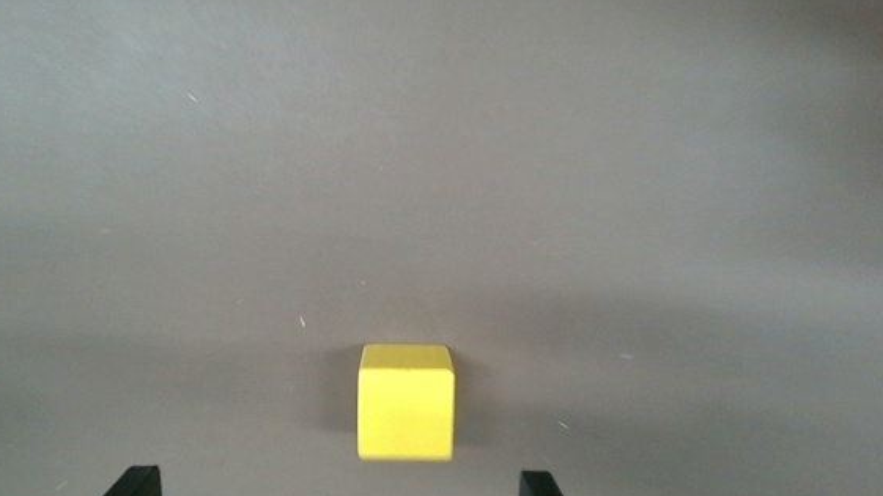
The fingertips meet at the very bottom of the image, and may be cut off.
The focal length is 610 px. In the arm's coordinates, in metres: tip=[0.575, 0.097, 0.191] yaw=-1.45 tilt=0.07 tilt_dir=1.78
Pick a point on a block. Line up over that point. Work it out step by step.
Block: at (405, 380)
Where the gripper would land: (388, 325)
Gap right in the image ≈ 0.011 m
Gap up in the image ≈ -0.017 m
Image right, in the arm's axes = (cos(yaw), sin(yaw)) = (cos(-1.45), sin(-1.45)) = (0.121, -0.993)
Image up, in the arm's axes = (-sin(yaw), cos(yaw)) = (0.993, 0.121)
Move = gap right × image right + gap up × image up = 0.011 × (0.121, -0.993) + (-0.017) × (0.993, 0.121) = (-0.016, -0.013) m
Target = tip + move = (0.575, 0.097) + (-0.016, -0.013) = (0.559, 0.084) m
Length of the move = √((-0.016)² + (-0.013)²) = 0.021 m
Lined up before the move (within 0.02 m)? 0.021 ≥ 0.02, so no
